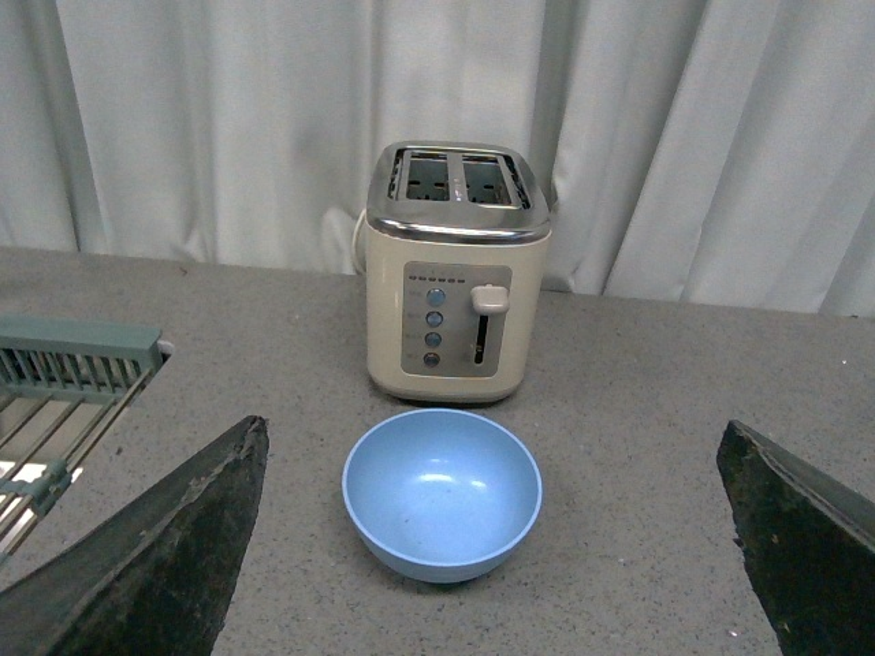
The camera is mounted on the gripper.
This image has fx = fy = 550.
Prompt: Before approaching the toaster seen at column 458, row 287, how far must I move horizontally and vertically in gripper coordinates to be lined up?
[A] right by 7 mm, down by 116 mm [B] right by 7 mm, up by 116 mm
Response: [A] right by 7 mm, down by 116 mm

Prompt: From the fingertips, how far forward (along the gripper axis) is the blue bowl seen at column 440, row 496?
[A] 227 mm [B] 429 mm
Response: [A] 227 mm

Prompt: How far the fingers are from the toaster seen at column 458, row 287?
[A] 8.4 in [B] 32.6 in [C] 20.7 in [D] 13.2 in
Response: [D] 13.2 in

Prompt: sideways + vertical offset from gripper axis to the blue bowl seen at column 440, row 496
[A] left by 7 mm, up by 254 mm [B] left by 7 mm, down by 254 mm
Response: [B] left by 7 mm, down by 254 mm

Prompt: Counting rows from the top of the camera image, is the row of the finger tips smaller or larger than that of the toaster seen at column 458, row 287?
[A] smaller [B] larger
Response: [B] larger

